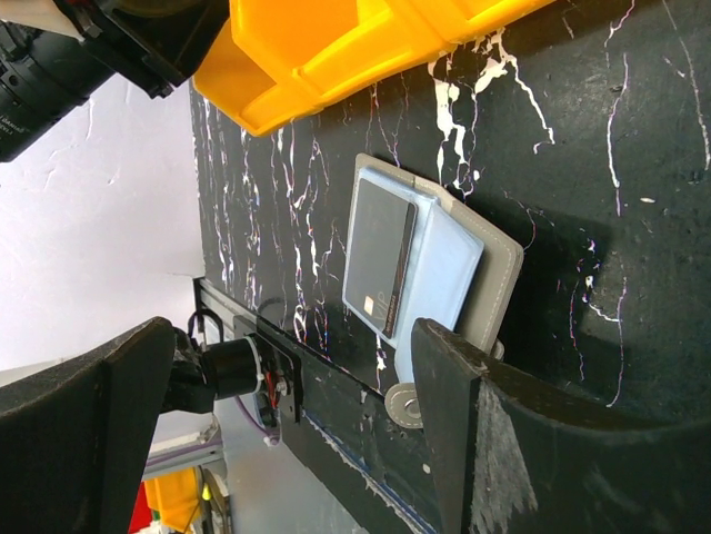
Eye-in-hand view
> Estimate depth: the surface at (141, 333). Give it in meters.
0.121 meters
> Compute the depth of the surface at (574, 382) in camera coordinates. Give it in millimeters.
201 millimeters
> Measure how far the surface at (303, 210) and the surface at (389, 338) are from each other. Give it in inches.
6.3 inches
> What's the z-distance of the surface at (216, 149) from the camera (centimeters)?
61.9 centimeters
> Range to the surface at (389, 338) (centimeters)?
29.3 centimeters
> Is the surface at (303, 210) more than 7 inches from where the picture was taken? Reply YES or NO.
YES
